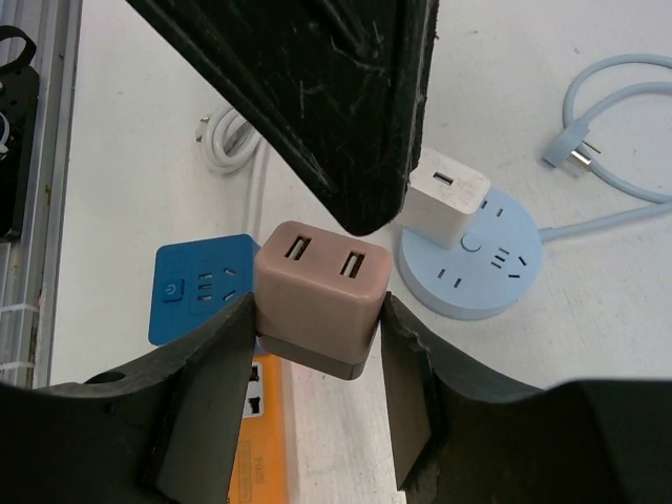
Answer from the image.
Could you estimate how far the point at [520, 290] is from the camera? No need to be exact.

Around 11 inches

Estimate how far from the lens the point at [272, 17] is. No need to be exact.

Around 3 inches

The point at [582, 403] from the point at [485, 330], distance? No need to be exact.

Around 11 inches

From this vantage point, how far off is the point at [355, 250]? No need to be exact.

Around 5 inches

